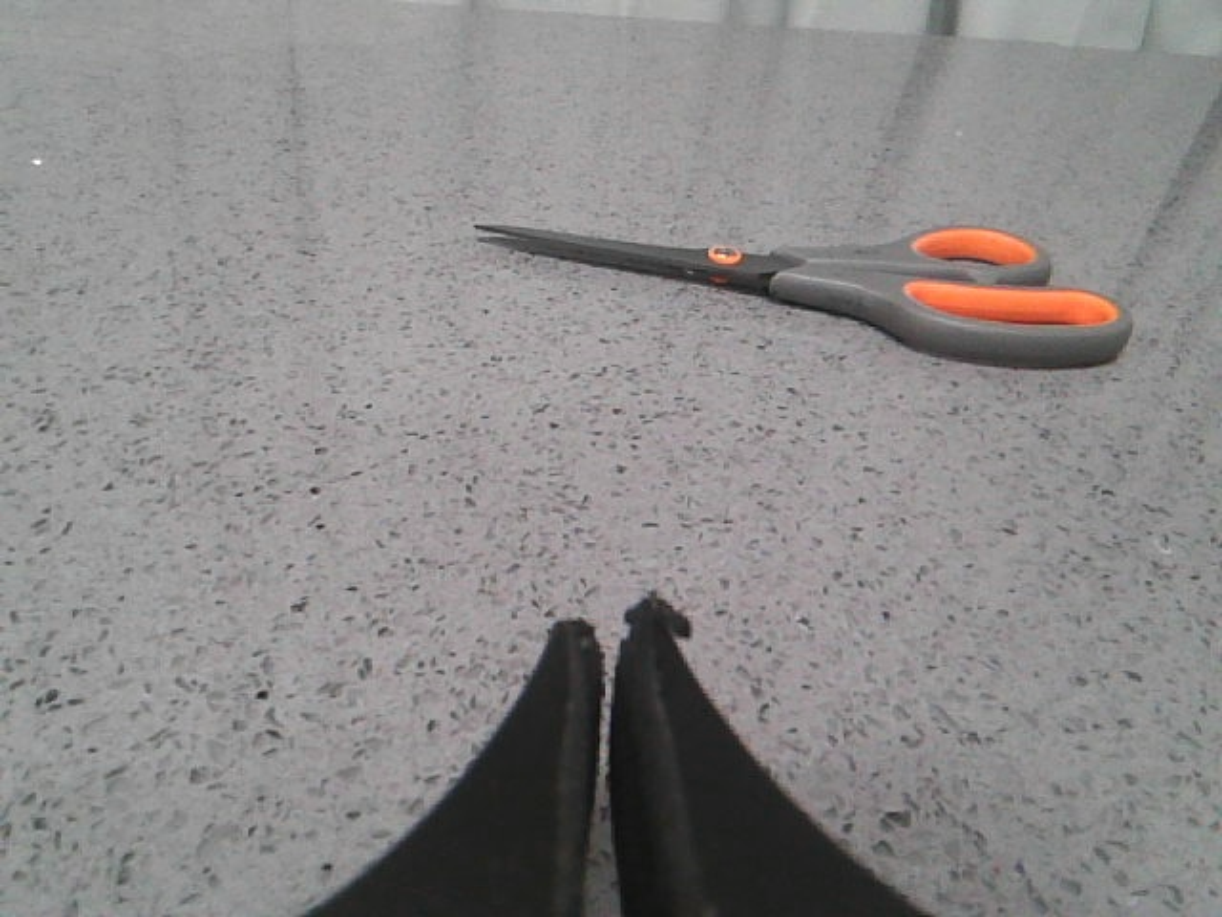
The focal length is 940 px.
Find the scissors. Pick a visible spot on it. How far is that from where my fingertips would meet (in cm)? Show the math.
Where the fingertips would meet: pixel (608, 688), depth ≈ 11.6 cm
Scissors: pixel (842, 291), depth ≈ 28.4 cm
Ahead = object depth - fingertip depth = 28.4 - 11.6 = 16.8 cm
Right of the fingertips ≈ 7.0 cm
Down from the fingertips ≈ -7.2 cm
Straight-line distance = √(ahead² + right² + down²) = √(16.8² + 7.0² + (-7.2)²) = 19.6 cm
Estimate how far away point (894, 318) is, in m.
0.276
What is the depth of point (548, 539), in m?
0.194
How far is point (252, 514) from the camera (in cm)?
19.2
